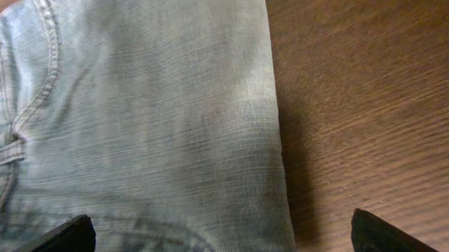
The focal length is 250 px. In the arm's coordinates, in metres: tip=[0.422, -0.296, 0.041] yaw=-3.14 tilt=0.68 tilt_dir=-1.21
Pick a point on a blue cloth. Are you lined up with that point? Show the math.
Blue cloth: pixel (125, 137)
Spot straight below the gripper: (223, 223)
Offset right in the image ≈ -0.055 m
Offset up in the image ≈ 0.041 m
Image right, in the arm's axes = (cos(yaw), sin(yaw)) = (cos(-3.14), sin(-3.14)) = (-1.000, -0.002)
Image up, in the arm's axes = (-sin(yaw), cos(yaw)) = (0.002, -1.000)
Move = offset right * image right + offset up * image up = -0.055 * (-1.000, -0.002) + 0.041 * (0.002, -1.000) = (0.055, -0.041) m
Target = tip + move = (0.422, -0.296) + (0.055, -0.041) = (0.477, -0.337) m
Length of the move = sqrt(0.055^2 + (-0.041)^2) = 0.069 m
Lined up (within 0.02 m)? 0.069 >= 0.02, so no
